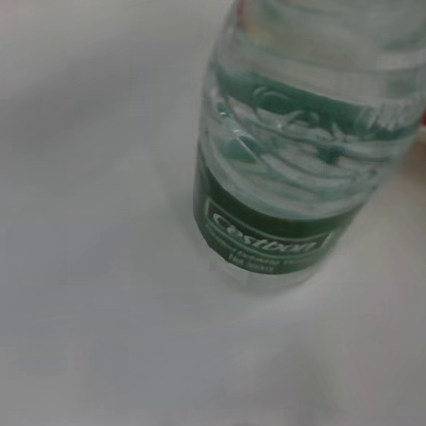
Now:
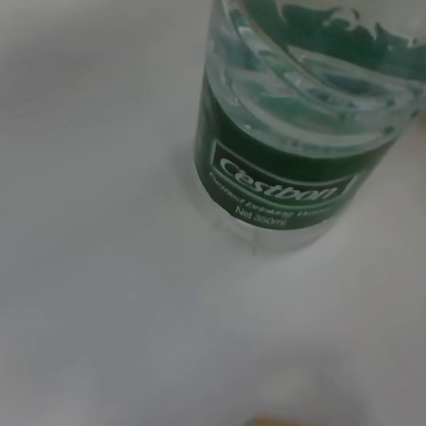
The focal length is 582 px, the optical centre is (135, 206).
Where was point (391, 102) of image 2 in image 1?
[354, 179]
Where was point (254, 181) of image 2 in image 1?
[244, 235]
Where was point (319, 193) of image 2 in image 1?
[300, 246]
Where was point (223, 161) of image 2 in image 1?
[215, 216]
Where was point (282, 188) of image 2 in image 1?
[268, 242]
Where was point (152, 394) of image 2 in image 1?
[154, 421]
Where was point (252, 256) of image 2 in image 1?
[246, 294]
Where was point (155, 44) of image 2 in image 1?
[158, 97]
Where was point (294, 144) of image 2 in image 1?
[275, 209]
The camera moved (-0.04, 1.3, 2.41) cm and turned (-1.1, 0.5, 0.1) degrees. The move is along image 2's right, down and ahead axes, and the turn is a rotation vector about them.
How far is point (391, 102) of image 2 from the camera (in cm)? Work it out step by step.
Same point in image 1: (354, 179)
Lens distortion: small
With the camera's turn undone = (354, 179) rotated by (1.1, -0.5, -0.1) degrees = (348, 168)
Disparity in y = 168 - 102 = 66 px
Pixels from centre = 168 - 206 = -38 px
Depth = (focal length × move down - pixels from centre × move ahead) / disparity = (582 × 1.3 - (-38) × 2.41) / 66 = (756.6 - (-91.58)) / 66 = 848.18 / 66 = 12.9 cm
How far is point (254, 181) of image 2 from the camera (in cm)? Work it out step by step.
Same point in image 1: (244, 235)
Lens distortion: small
With the camera's turn undone = (244, 235) rotated by (1.1, -0.5, -0.1) degrees = (239, 224)
Disparity in y = 224 - 181 = 43 px
Pixels from centre = 224 - 206 = 18 px
Depth = (focal length × move down - pixels from centre × move ahead) / disparity = (582 × 1.3 - 18 × 2.41) / 43 = (756.6 - 43.38) / 43 = 713.22 / 43 = 16.6 cm
